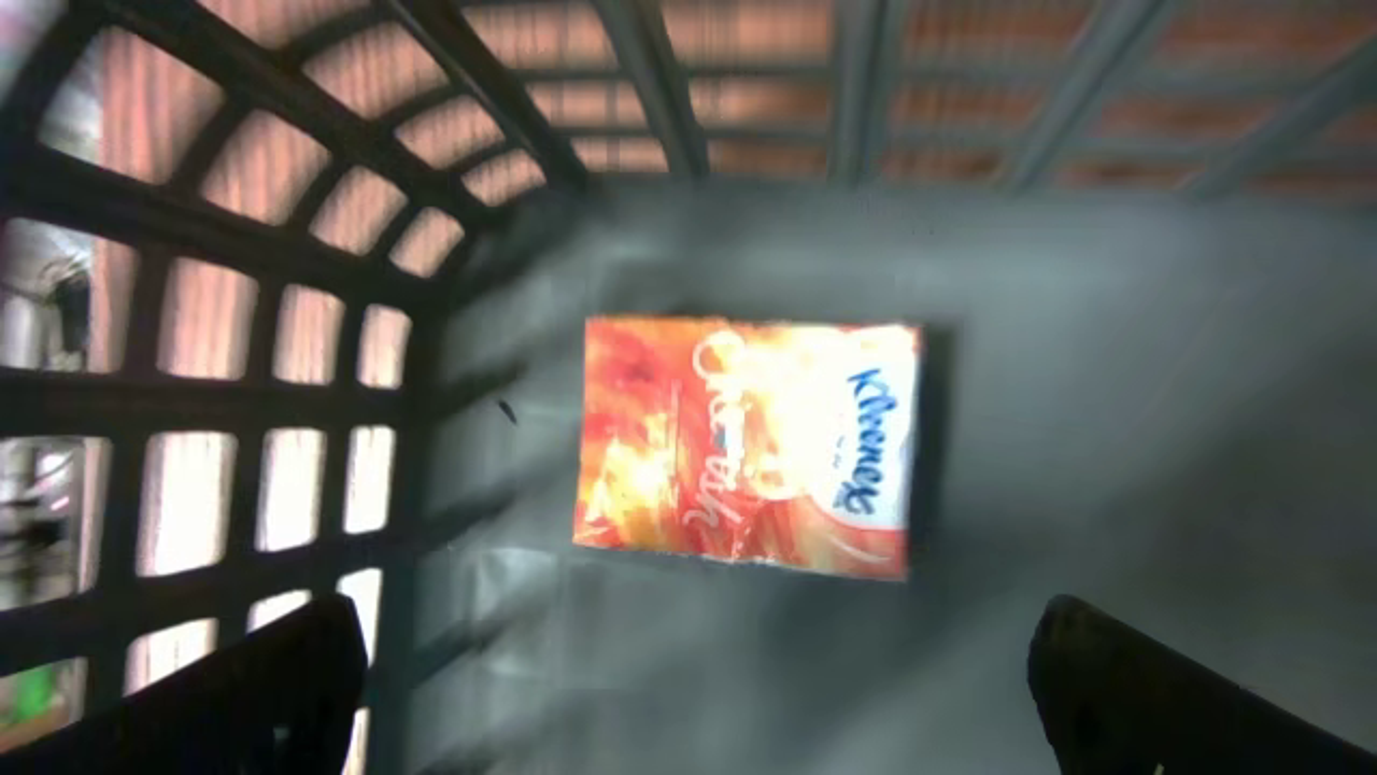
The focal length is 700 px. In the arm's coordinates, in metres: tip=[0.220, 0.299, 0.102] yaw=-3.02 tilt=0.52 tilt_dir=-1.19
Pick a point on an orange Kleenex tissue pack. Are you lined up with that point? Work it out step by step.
Orange Kleenex tissue pack: pixel (747, 451)
Spot straight below the gripper: (726, 555)
Gap right in the image ≈ 0.004 m
Gap up in the image ≈ 0.023 m
Image right, in the arm's axes = (cos(yaw), sin(yaw)) = (cos(-3.02), sin(-3.02)) = (-0.993, -0.121)
Image up, in the arm's axes = (-sin(yaw), cos(yaw)) = (0.121, -0.993)
Move = gap right × image right + gap up × image up = 0.004 × (-0.993, -0.121) + 0.023 × (0.121, -0.993) = (-0.001, -0.023) m
Goal = tip + move = (0.220, 0.299) + (-0.001, -0.023) = (0.219, 0.276) m
Distance to move = √((-0.001)² + (-0.023)²) = 0.023 m
Lined up (within 0.02 m)? 0.023 ≥ 0.02, so no
